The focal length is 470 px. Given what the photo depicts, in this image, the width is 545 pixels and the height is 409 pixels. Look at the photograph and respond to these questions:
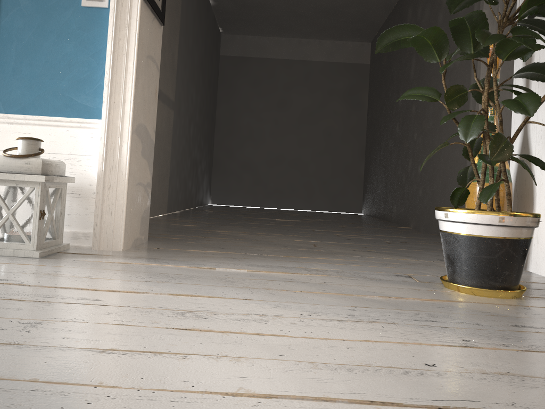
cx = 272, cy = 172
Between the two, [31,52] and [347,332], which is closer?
[347,332]

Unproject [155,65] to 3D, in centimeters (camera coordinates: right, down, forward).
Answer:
(-62, -57, 251)

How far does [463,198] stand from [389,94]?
4.94 metres

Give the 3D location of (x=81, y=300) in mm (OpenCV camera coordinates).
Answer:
(-505, 339, 1243)

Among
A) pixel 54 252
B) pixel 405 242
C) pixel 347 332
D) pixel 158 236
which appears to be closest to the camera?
pixel 347 332

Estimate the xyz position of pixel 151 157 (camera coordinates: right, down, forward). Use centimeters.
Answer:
(-65, -8, 255)

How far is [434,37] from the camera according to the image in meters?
1.73

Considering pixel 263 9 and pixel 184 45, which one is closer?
pixel 184 45

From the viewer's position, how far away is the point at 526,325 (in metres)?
1.27

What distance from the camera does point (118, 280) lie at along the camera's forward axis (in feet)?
4.97

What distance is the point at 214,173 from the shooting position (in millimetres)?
8195

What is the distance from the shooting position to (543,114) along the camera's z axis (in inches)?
89.3

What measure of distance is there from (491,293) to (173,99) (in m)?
3.94

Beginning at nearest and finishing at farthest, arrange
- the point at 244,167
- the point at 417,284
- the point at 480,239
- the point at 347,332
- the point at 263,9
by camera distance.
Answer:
the point at 347,332 → the point at 480,239 → the point at 417,284 → the point at 263,9 → the point at 244,167

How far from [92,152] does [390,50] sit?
56.7 inches

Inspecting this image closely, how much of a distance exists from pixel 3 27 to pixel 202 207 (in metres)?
4.83

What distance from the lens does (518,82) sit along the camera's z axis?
2.53 metres

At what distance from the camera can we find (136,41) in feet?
7.15

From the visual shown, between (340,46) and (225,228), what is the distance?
5.56m

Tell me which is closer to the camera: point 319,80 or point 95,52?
point 95,52

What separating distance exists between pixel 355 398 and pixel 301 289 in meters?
0.81

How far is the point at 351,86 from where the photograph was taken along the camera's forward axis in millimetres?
8237

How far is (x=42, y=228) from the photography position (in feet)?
6.21
